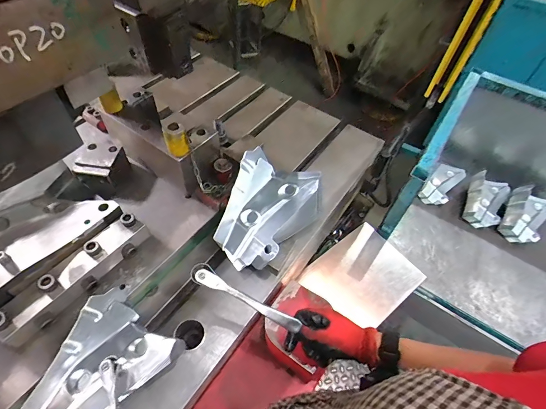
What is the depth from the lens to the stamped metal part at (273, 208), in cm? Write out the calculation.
Opposite edges: (274, 168), (238, 270)
Actual size across the view ~ 21.7 cm
Size in the image = sqrt((274 - 238)**2 + (270 - 168)**2) = 108 px
Focal length ~ 320 px
Depth = focal length * actual size / size in the image = 320 * 21.7 / 108 = 64.3 cm
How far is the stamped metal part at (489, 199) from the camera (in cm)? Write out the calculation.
Opposite edges: (485, 170), (467, 222)
Actual size across the view ~ 21.7 cm
Size in the image = sqrt((485 - 467)**2 + (222 - 170)**2) = 55 px
Depth = focal length * actual size / size in the image = 320 * 21.7 / 55 = 126.3 cm
